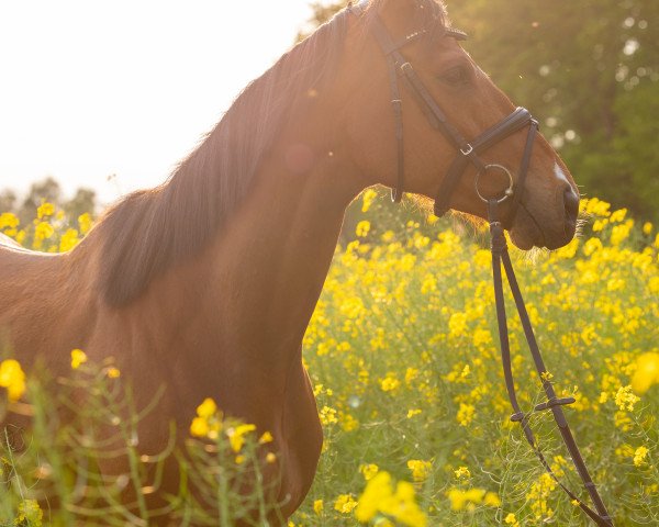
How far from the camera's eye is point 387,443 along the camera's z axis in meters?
4.01

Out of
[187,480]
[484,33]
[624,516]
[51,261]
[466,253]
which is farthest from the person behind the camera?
[484,33]

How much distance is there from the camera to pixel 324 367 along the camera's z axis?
208 inches

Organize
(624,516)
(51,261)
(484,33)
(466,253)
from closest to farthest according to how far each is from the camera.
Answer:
(51,261) < (624,516) < (466,253) < (484,33)

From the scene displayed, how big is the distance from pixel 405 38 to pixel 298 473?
59.1 inches

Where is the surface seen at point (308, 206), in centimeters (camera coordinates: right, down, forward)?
(-7, -18, 246)

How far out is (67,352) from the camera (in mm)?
2547

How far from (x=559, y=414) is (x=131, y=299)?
146 cm

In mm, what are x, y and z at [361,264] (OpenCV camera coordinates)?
(276, 5, 6477)

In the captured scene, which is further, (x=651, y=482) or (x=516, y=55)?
(x=516, y=55)

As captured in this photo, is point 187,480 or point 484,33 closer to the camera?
point 187,480

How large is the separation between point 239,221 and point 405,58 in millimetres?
770

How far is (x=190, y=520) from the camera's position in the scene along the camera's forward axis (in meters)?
2.31

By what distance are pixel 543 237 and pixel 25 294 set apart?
189 cm

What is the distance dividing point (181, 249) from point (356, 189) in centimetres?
61

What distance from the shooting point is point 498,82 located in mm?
21781

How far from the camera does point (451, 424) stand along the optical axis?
432 centimetres

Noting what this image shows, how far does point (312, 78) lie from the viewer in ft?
8.12

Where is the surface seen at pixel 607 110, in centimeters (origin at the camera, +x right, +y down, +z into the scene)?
(786, -432, 2144)

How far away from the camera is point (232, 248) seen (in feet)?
8.02

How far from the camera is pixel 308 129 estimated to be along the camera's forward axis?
8.13 feet

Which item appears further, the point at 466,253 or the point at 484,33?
the point at 484,33

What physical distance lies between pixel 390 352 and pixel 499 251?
2684mm
